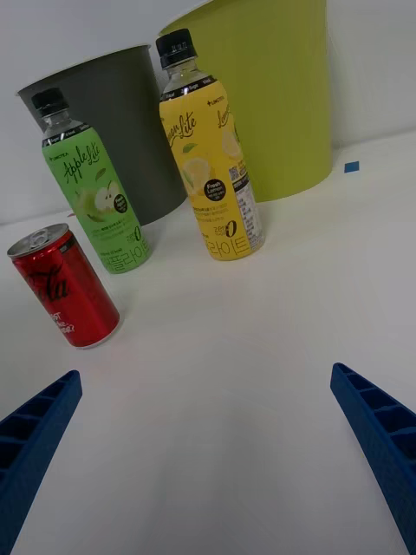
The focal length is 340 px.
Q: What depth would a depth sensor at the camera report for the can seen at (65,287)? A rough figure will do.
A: Approx. 279 mm.
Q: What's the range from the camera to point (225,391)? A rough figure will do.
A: Approx. 225 mm.
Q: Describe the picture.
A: A red soda can, a green apple drink bottle and a yellow lemon drink bottle stand on a white surface in front of a dark bin and a yellow-green bin, with blue gripper fingers at the lower edges.
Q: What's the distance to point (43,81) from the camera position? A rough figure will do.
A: Approx. 411 mm.
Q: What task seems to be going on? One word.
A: Grasping
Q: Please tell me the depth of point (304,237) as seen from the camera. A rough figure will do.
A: Approx. 357 mm.
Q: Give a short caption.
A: Drinks on a white table
